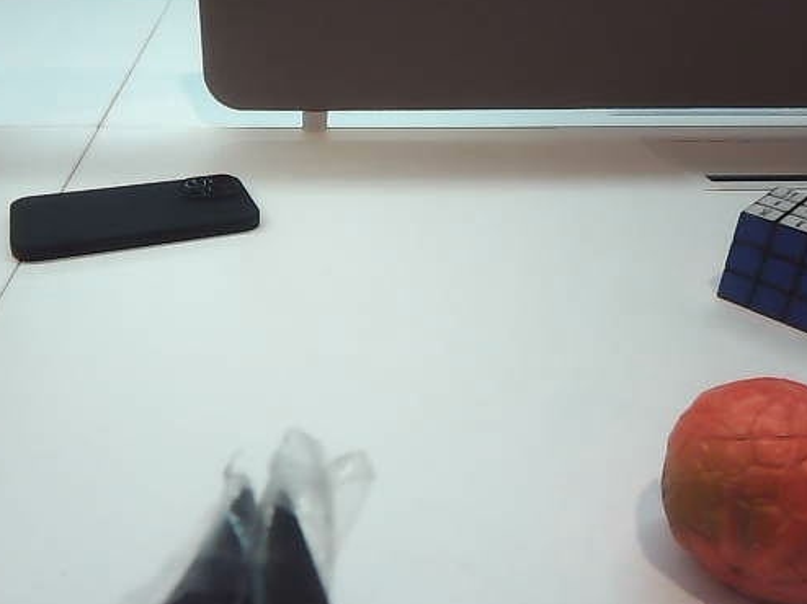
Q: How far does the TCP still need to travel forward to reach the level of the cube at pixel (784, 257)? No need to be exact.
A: 30 cm.
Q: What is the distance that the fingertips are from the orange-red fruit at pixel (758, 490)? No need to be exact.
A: About 21 cm from the orange-red fruit at pixel (758, 490).
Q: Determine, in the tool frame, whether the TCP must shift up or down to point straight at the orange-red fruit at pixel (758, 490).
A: For pointing at the orange-red fruit at pixel (758, 490), the required vertical shift in gripper coordinates is down.
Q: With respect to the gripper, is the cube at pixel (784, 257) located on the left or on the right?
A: right
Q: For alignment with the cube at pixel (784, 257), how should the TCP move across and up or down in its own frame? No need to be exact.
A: In the gripper frame, pointing the fingers straight at the cube at pixel (784, 257) calls for a shift of 26 cm right and 14 cm down.
